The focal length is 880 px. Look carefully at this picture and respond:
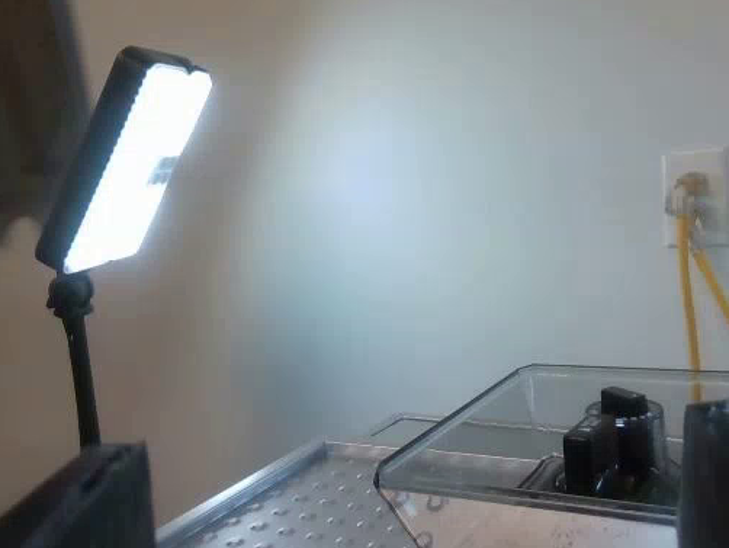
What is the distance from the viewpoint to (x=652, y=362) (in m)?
1.135

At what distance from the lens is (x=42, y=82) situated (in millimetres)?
1656

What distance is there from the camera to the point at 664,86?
1112 millimetres

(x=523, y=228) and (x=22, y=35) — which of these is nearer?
(x=523, y=228)

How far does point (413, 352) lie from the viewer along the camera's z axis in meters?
1.320

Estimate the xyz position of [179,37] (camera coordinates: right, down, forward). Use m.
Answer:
(-0.304, -0.391, 1.494)

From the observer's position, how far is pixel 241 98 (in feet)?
4.735

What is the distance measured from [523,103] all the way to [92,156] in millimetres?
588

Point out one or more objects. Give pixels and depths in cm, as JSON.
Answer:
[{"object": "wall socket", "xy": [694, 192], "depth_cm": 110.3}, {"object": "hopper", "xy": [581, 425], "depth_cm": 36.1}, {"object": "lit light panel", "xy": [131, 163], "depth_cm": 91.2}]

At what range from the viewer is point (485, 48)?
122.4 centimetres

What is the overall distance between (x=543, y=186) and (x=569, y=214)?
0.052 meters

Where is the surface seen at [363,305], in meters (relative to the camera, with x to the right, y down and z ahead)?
(-0.001, 0.049, 1.358)

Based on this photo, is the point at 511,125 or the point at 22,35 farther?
the point at 22,35

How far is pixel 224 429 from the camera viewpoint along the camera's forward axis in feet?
5.070

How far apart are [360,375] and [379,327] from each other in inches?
3.42

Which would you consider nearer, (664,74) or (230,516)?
(230,516)

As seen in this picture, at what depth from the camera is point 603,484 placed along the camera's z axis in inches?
13.62

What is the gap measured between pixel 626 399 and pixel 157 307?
129.7 centimetres
